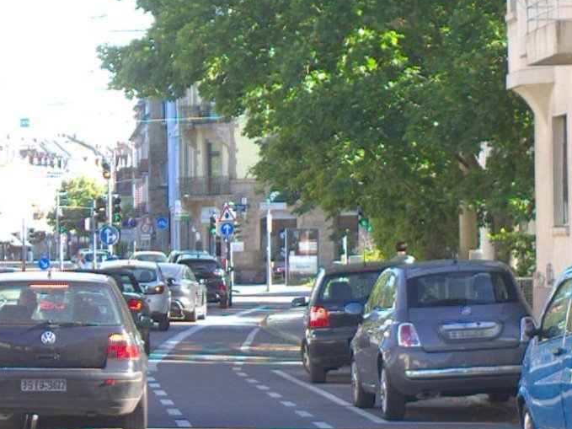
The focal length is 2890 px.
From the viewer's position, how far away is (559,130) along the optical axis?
137 ft

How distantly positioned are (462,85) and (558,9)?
9.90 feet

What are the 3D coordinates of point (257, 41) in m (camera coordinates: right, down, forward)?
(-0.44, -2.64, 44.52)

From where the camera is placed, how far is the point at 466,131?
42.7 m

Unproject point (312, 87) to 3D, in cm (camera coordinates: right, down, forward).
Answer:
(42, -198, 4560)

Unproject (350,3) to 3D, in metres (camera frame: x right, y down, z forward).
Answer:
(0.97, -3.19, 44.24)

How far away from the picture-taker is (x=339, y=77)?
45086 millimetres

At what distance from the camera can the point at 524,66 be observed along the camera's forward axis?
44.3 metres

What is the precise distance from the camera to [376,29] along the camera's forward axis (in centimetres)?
4491

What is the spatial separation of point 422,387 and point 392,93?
17155 mm

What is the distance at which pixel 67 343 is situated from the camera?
23.9 meters

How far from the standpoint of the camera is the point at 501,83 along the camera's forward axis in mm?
42063

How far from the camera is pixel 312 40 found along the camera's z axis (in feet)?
147

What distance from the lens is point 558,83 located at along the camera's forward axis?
40.7m
